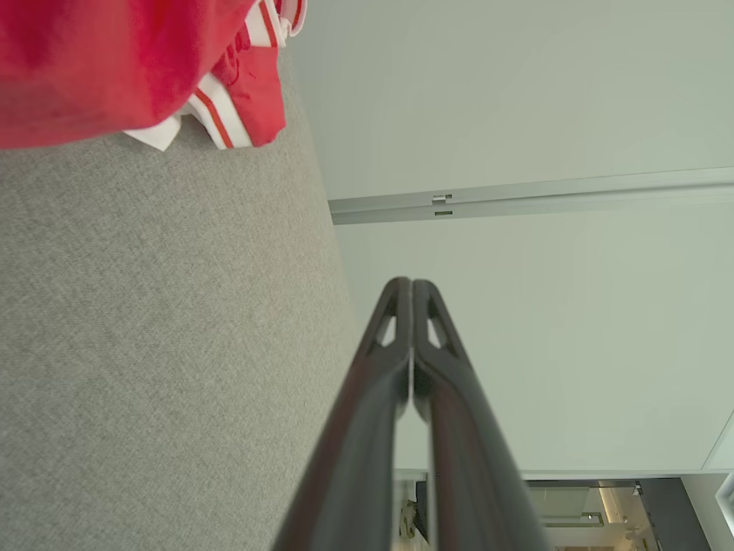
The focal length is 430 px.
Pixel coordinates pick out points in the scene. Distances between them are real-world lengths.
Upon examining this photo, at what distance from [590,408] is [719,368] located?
31.3 cm

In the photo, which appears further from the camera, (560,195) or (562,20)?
(560,195)

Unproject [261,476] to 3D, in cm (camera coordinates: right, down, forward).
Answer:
(-6.6, 12.6, 26.9)

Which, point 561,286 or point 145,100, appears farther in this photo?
point 561,286

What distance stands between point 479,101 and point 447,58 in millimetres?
81

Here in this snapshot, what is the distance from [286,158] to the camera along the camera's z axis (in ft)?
1.071

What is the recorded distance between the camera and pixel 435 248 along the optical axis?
0.837 metres

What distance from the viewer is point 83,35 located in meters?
0.075

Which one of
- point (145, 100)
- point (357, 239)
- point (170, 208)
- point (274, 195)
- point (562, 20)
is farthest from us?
point (357, 239)

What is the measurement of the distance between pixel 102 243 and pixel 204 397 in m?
0.095

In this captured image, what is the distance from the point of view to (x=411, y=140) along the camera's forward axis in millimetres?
702

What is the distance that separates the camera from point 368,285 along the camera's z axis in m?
0.917

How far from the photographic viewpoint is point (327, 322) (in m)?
0.409

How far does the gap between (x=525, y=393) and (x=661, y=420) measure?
0.384 metres

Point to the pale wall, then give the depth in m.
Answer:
(574, 76), 0.611 m

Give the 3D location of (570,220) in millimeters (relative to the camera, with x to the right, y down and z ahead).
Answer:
(375, -103, 763)

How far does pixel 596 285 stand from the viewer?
84.5 centimetres

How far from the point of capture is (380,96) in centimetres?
66.6
